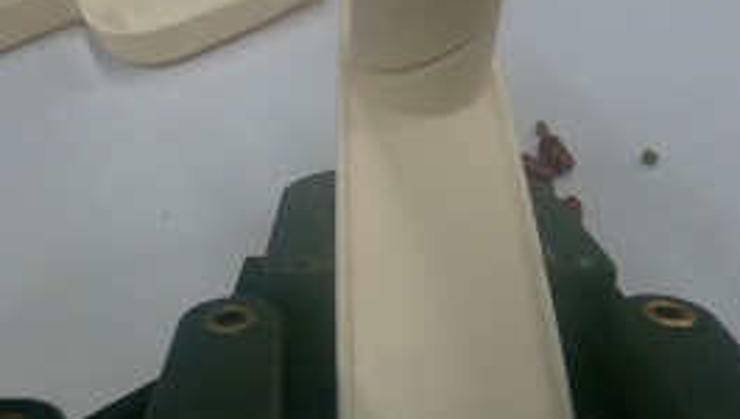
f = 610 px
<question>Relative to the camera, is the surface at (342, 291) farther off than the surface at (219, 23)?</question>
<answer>no</answer>
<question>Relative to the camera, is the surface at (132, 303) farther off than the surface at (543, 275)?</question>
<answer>yes</answer>
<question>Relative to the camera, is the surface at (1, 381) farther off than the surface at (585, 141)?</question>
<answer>no</answer>
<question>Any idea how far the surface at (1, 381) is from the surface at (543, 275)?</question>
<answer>The distance is about 170 millimetres.</answer>
